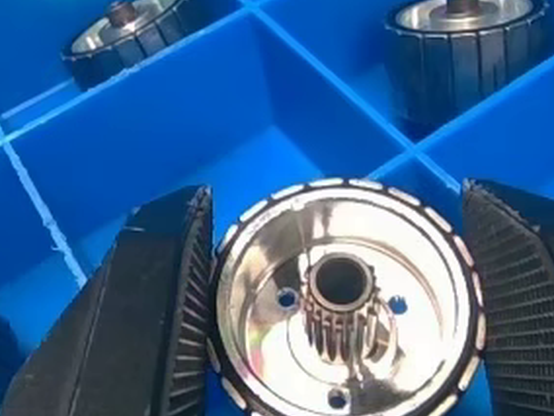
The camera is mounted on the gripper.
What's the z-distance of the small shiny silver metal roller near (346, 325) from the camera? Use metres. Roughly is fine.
I'd estimate 0.09 metres.
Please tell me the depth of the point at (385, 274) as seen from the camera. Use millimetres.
I'd estimate 101 millimetres.
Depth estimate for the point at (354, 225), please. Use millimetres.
The depth is 104 millimetres.
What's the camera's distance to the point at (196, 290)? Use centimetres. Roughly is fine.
Approximately 8 centimetres.
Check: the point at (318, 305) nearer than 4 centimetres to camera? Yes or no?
no
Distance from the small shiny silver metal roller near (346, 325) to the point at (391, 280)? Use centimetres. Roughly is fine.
They're about 1 centimetre apart.
